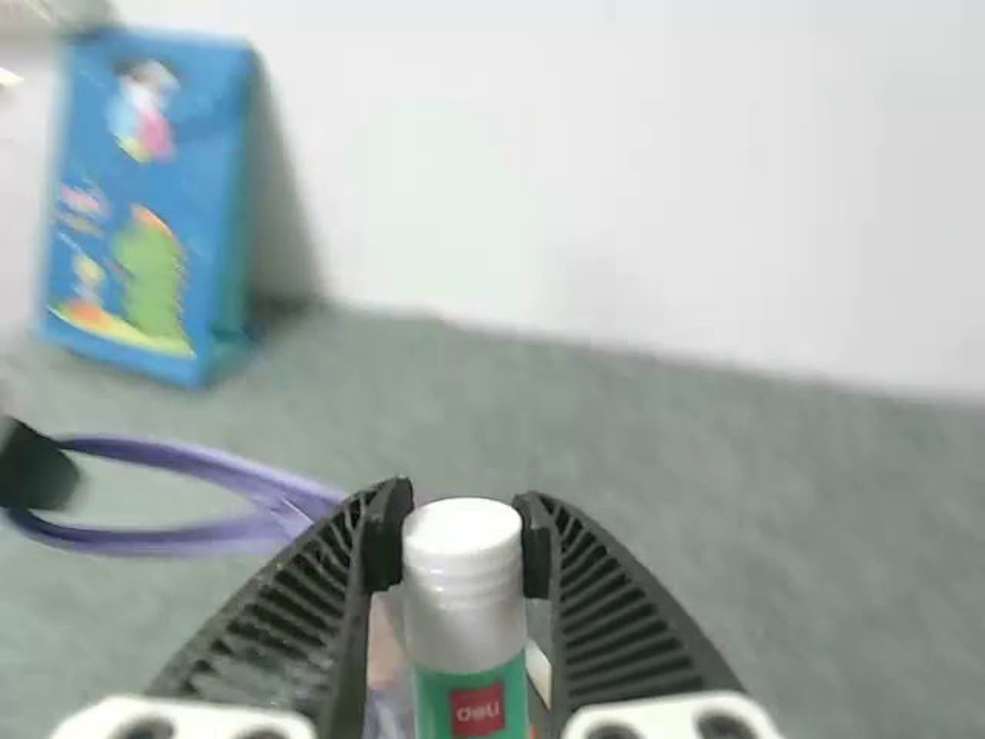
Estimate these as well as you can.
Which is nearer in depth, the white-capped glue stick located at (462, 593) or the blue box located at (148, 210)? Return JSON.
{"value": "white-capped glue stick"}
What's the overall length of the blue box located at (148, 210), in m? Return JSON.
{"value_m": 0.27}
